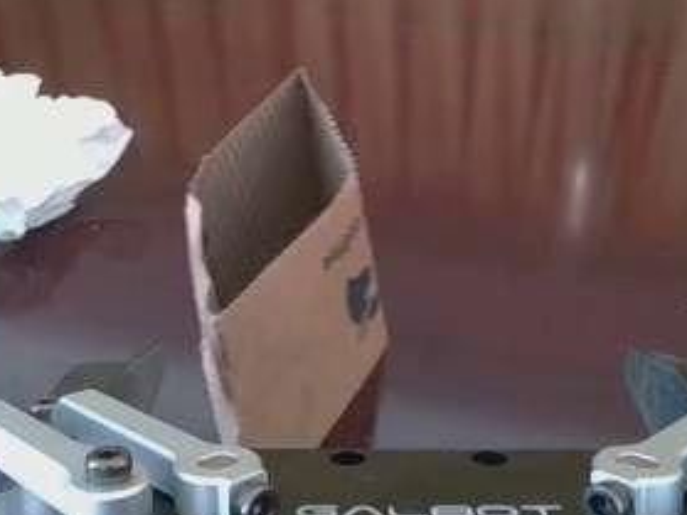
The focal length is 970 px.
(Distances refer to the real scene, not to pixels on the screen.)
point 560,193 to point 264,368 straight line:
13.5 centimetres
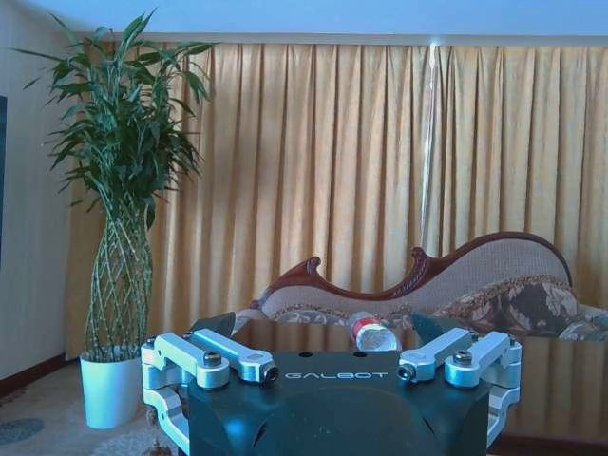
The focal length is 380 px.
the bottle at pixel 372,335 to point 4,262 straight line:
242.0 centimetres
